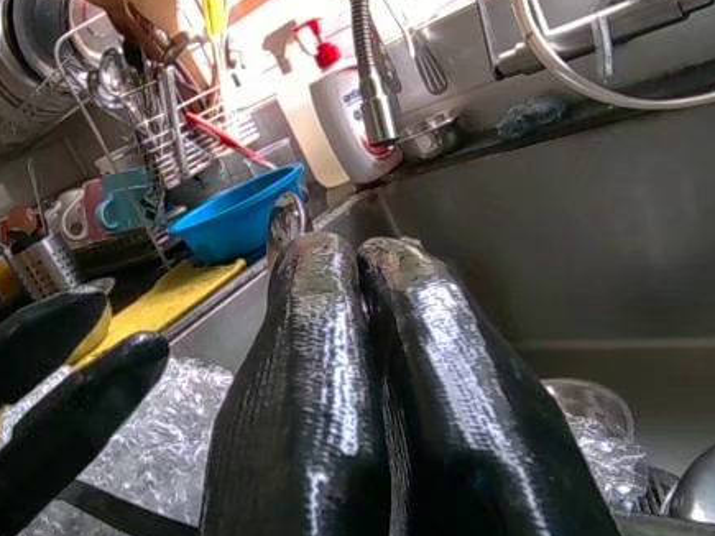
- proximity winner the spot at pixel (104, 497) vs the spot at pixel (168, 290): the spot at pixel (104, 497)
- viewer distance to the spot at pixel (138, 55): 73.0 centimetres
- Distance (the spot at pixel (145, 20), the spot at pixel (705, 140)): 57.9 centimetres
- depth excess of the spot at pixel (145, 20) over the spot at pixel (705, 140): 19.0 centimetres
